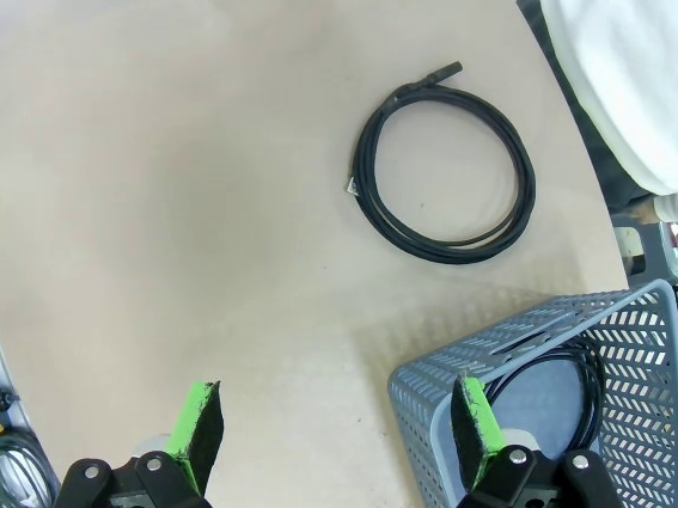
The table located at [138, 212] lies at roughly 12.6 in from the camera.
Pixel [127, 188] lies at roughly 12.6 in from the camera.
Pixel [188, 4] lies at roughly 13.3 in from the camera.
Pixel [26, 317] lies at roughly 11.7 in from the camera.
